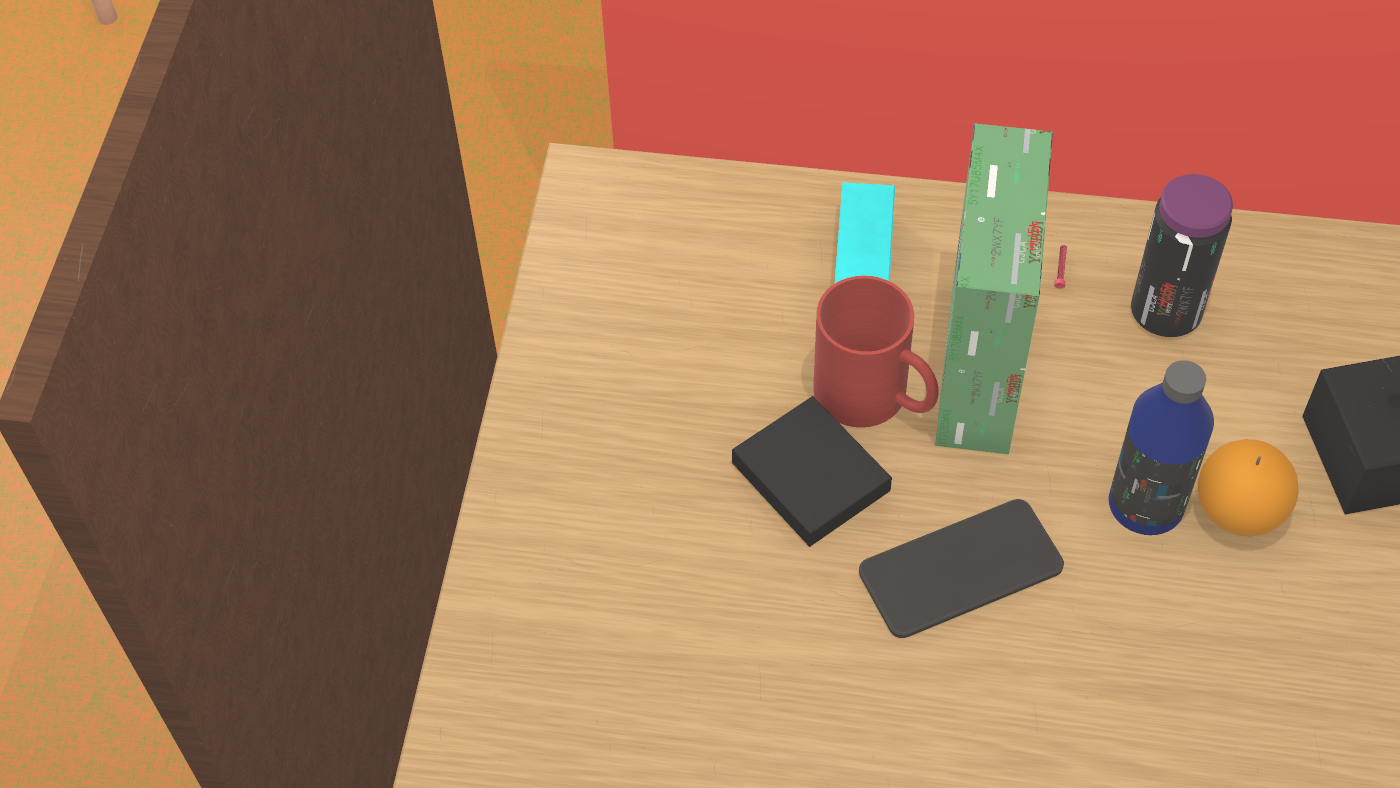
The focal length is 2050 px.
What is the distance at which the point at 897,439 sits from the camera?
1.706 m

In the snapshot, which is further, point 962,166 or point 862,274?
point 962,166

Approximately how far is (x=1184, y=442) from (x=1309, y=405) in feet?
0.665

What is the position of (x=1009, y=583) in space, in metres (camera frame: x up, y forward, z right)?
(-0.150, 1.619, 0.244)

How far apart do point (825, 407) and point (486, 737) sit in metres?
0.396

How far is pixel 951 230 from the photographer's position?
1.827 meters

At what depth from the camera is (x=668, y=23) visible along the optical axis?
85.46 inches

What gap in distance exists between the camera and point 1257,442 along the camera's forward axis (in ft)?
5.315

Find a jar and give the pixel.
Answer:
[1182,255]

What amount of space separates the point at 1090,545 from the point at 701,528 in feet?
1.026

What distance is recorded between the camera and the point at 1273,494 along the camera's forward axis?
5.231 ft

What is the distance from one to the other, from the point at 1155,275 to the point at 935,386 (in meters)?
0.215

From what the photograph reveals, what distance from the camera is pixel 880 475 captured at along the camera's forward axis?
1.660 metres

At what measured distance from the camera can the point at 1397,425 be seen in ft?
5.305

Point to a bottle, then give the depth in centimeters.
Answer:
[1162,452], 155.0 centimeters

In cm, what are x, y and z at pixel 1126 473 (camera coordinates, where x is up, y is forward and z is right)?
(-6.2, 160.5, 33.4)

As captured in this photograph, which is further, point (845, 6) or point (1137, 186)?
point (1137, 186)

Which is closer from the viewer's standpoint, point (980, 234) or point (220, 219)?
point (220, 219)

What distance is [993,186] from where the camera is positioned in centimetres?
156.9
